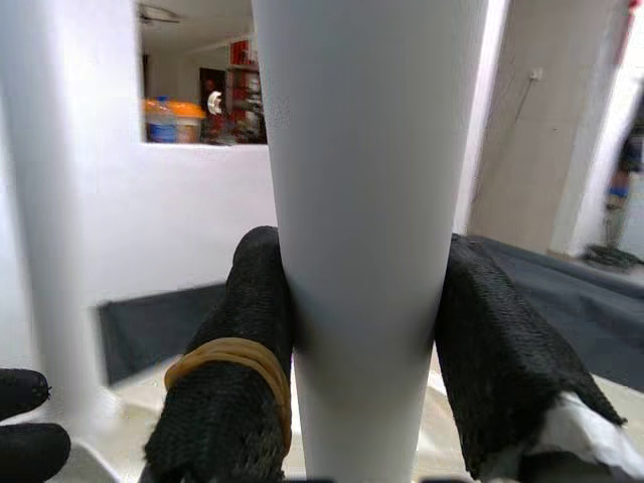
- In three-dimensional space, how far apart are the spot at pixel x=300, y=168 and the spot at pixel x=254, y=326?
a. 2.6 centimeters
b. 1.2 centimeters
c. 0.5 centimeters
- a
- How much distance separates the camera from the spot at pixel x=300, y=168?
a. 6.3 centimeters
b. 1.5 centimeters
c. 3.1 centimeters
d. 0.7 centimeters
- a
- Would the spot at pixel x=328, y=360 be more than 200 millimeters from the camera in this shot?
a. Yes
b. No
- b
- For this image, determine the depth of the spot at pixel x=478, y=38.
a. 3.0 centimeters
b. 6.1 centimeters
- b
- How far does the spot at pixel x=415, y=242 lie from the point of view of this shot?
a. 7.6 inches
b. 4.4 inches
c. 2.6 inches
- c
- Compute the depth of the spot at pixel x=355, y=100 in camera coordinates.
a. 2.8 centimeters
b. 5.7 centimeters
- b
